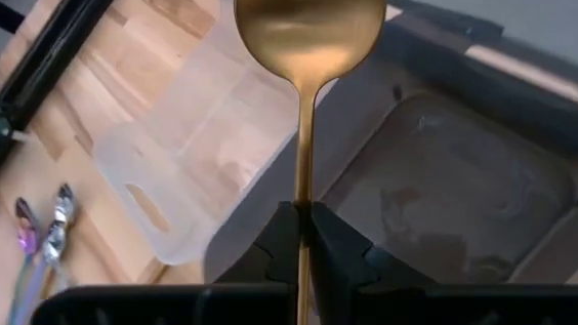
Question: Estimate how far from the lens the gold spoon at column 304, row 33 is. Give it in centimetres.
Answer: 10.2

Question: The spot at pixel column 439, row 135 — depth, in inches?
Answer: 9.4

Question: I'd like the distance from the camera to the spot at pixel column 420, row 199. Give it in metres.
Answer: 0.233

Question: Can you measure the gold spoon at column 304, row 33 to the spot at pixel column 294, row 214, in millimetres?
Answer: 55

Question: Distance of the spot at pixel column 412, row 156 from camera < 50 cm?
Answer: Yes

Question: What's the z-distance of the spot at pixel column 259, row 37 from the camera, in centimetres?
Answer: 10.3

